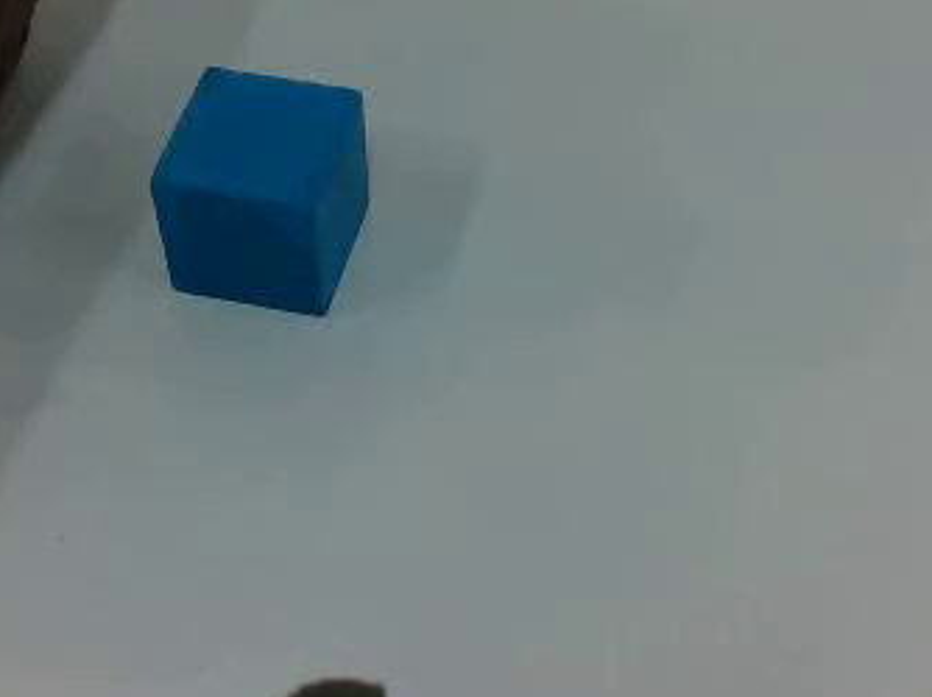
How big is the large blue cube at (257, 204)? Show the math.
Physical span: about 6.8 cm
Edges: (242, 302), (279, 77)
Apparent span = sqrt((279 - 242)^2 + (302 - 77)^2) = 228 px
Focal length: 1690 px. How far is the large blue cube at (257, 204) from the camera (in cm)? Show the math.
Depth = focal length * physical span / apparent span = 1690 * 6.8 / 228 = 50.4 cm
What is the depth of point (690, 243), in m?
0.527
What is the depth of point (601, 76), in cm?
57.9
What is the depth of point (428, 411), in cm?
48.6
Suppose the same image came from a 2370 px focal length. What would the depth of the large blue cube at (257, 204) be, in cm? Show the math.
Depth = focal length * physical span / apparent span = 2370 * 6.8 / 228 = 70.7 cm
